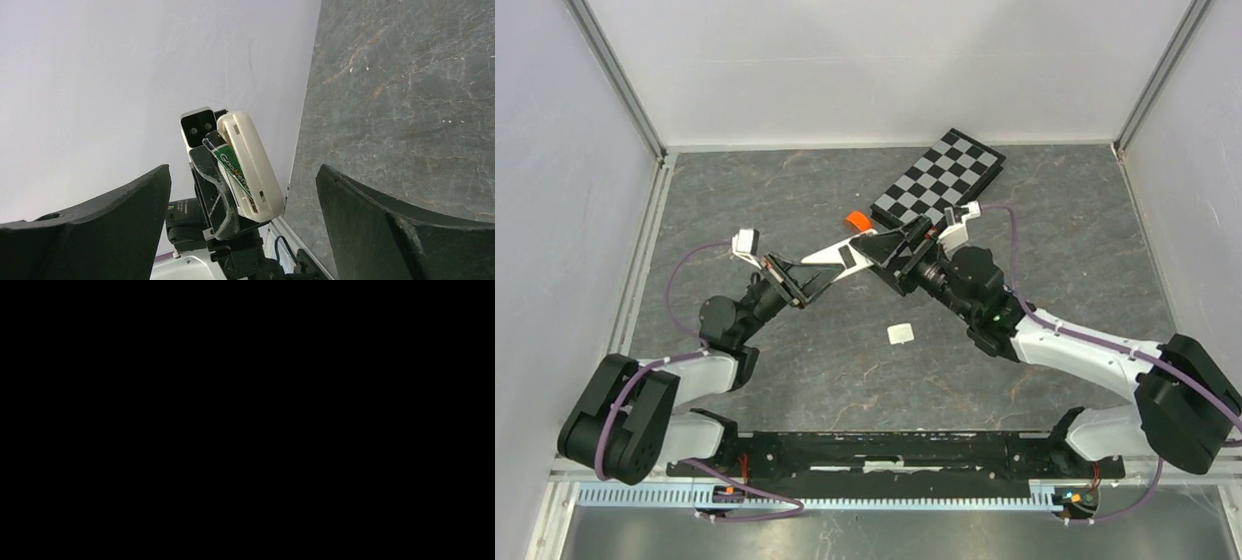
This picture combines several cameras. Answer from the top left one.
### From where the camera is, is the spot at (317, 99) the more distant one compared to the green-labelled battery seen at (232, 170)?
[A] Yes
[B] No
A

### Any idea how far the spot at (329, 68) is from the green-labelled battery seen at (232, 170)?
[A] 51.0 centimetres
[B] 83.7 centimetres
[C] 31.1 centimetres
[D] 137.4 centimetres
A

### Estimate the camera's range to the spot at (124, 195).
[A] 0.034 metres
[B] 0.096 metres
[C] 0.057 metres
B

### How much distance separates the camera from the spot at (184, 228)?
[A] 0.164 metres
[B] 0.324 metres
B

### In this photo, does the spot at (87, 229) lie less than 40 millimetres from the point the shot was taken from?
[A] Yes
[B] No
B

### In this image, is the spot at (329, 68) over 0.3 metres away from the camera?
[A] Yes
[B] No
A

